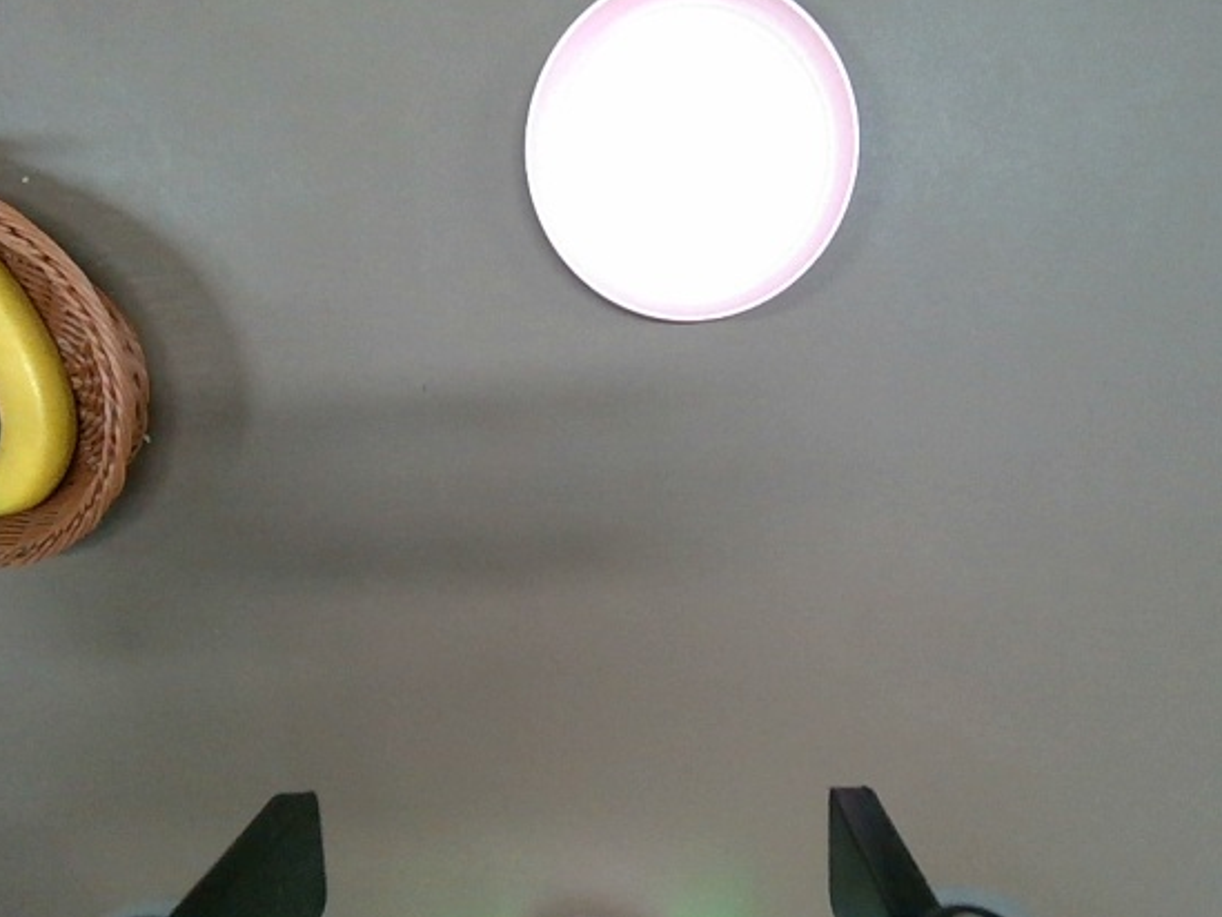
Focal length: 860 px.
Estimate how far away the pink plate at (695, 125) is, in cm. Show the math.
Real size ≈ 19.6 cm
Edge pixels: (526, 144), (858, 144)
Apparent size = 858 - 526 = 332 px
Depth = focal length × real size / apparent size = 860 × 19.6 / 332 = 50.8 cm
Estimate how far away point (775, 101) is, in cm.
50.9
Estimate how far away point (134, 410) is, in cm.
53.3
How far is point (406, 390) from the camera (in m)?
0.578
